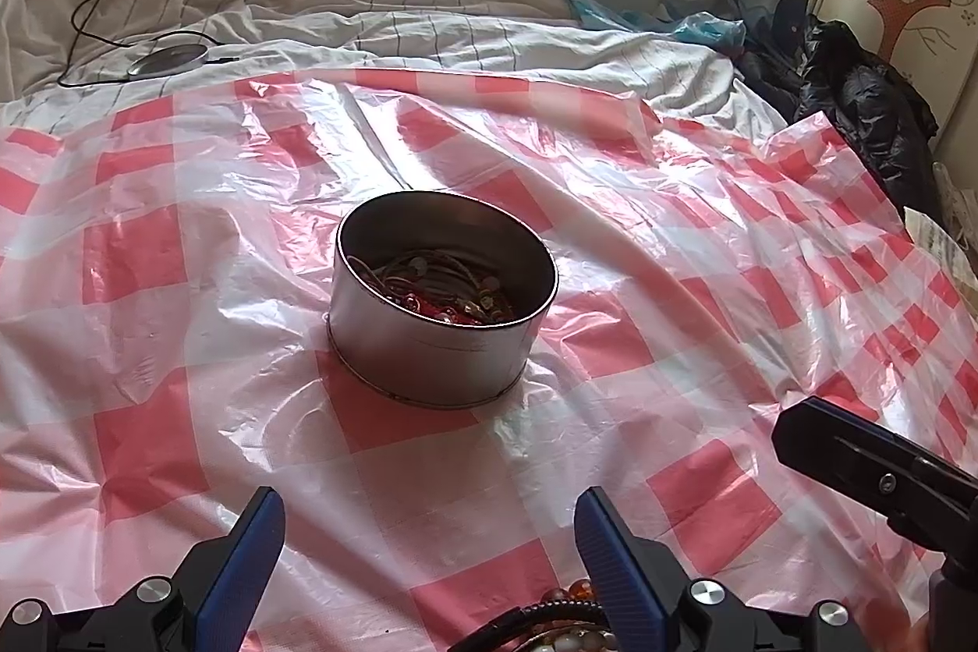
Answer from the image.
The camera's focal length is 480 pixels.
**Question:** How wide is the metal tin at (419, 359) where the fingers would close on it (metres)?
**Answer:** 0.086 m

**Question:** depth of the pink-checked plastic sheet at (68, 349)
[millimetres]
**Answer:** 176 mm

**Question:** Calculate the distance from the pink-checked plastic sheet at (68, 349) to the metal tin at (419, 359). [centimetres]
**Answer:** 16.1 cm

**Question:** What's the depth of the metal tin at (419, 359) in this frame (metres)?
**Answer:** 0.186 m

